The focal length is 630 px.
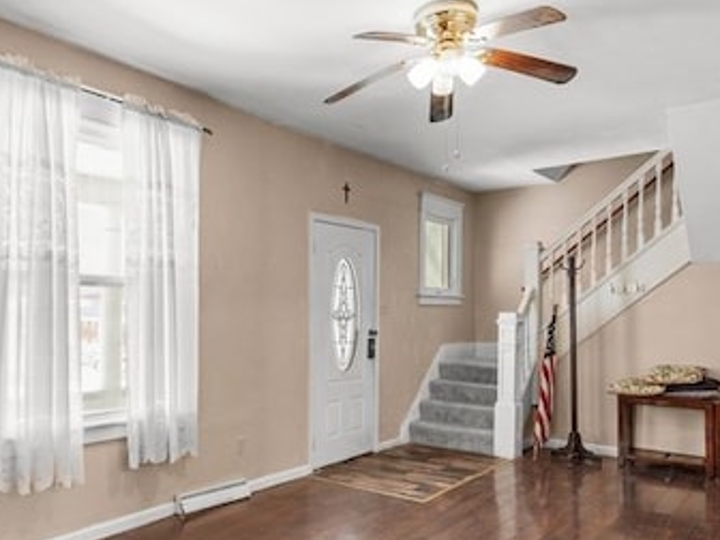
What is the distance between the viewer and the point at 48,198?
3.05 metres

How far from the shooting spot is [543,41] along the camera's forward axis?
358cm

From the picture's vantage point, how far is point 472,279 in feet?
25.5

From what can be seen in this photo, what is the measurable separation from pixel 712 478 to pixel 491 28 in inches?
164

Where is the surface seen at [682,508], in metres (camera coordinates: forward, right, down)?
(4.40, 2.08, 1.58)

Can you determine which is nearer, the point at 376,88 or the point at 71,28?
the point at 71,28

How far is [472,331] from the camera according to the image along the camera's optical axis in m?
7.71

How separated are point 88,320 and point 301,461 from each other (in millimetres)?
2229

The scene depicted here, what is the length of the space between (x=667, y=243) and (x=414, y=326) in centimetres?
232

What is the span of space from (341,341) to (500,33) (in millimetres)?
3272

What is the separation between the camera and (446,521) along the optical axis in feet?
12.9

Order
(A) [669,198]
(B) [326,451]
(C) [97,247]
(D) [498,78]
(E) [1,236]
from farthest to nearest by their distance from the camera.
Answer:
1. (A) [669,198]
2. (B) [326,451]
3. (D) [498,78]
4. (C) [97,247]
5. (E) [1,236]

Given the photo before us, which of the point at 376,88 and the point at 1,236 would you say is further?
the point at 376,88

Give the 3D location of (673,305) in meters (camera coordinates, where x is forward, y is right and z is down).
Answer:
(5.73, 2.60, 0.32)

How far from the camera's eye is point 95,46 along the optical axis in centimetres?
337

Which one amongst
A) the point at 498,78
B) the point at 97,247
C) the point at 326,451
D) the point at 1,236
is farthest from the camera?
the point at 326,451

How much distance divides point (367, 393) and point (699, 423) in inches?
106

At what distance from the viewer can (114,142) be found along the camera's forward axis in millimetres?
3549

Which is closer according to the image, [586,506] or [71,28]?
[71,28]

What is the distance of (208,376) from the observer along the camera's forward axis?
4127 millimetres

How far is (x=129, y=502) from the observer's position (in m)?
3.53

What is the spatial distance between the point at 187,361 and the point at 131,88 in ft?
5.55

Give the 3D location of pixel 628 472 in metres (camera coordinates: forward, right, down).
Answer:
(5.31, 2.11, 1.64)
